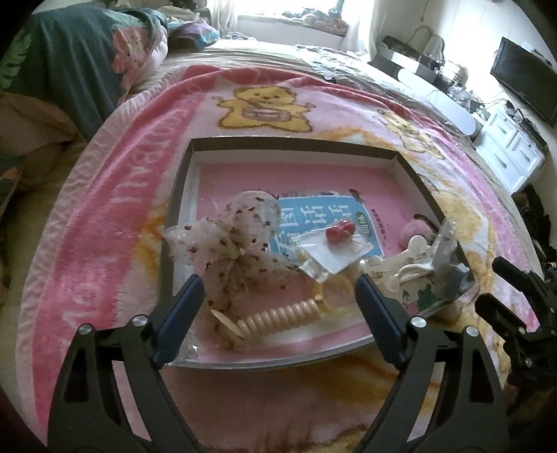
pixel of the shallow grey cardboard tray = column 292, row 143
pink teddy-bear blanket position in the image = column 104, row 195
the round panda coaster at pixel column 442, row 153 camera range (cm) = not visible
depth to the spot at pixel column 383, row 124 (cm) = 43.5
